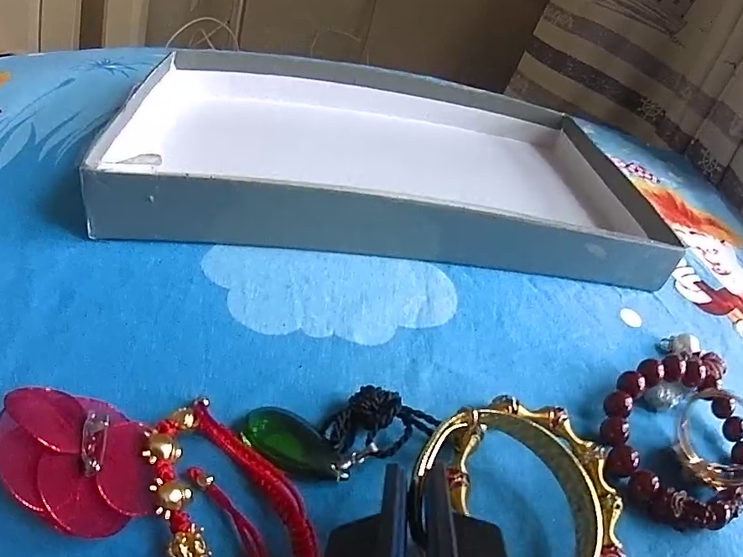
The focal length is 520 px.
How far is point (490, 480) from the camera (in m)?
0.158
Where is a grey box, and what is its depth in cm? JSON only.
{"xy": [230, 148], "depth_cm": 24.6}
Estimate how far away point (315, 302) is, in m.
0.190
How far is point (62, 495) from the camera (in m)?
0.093
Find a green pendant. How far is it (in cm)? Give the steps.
Location: (281, 436)
Edges: (248, 412), (339, 478)
Span in the image = sqrt((339 - 248)**2 + (478 - 412)**2) = 112 px
Actual span ~ 3.2 cm
Distance from the camera = focal length * actual span / span in the image = 520 * 3.2 / 112 = 14.9 cm
